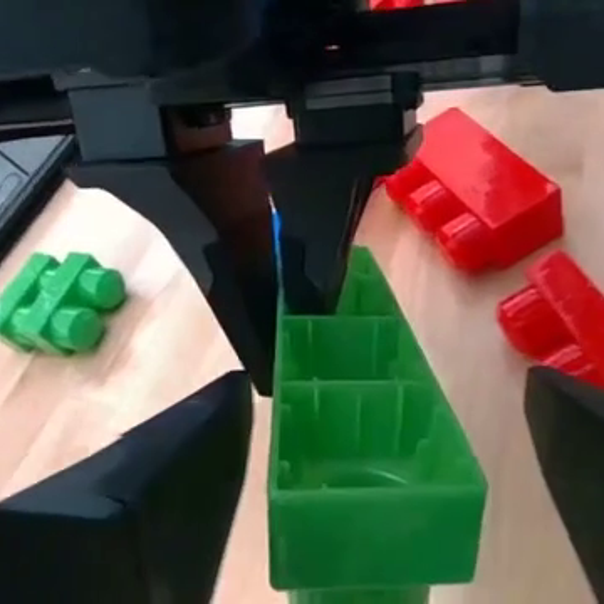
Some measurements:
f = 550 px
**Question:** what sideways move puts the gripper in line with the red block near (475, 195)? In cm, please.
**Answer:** right 5.7 centimeters

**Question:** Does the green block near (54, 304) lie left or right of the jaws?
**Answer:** left

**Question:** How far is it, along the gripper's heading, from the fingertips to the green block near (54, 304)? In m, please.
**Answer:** 0.225 meters

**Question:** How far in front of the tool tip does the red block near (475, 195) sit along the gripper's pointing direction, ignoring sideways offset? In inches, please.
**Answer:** 6.8 inches

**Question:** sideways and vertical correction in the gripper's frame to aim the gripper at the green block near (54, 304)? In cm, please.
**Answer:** left 18.9 centimeters; down 6.0 centimeters

